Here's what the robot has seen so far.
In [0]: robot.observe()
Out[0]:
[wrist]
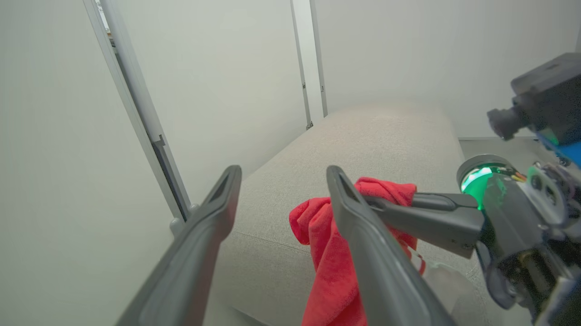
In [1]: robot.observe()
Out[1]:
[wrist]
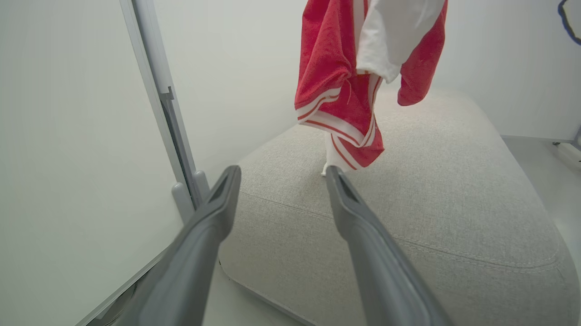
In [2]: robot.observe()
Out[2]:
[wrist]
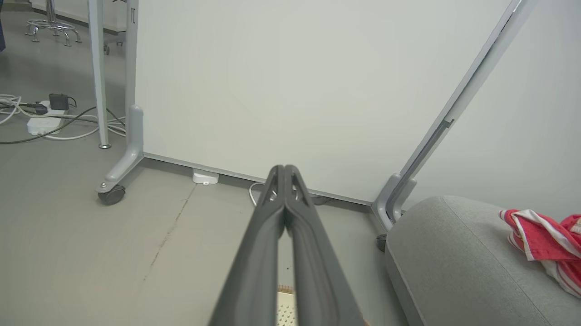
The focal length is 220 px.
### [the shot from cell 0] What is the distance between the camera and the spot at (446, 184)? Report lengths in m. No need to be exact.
0.43

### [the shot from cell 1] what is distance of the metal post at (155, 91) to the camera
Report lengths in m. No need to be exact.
0.55

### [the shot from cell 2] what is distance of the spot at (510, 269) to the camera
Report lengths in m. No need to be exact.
0.40

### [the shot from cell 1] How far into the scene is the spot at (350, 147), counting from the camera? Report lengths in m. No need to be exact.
0.28

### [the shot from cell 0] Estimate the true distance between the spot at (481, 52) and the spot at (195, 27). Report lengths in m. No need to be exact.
1.19

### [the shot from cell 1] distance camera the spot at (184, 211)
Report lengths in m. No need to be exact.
0.68

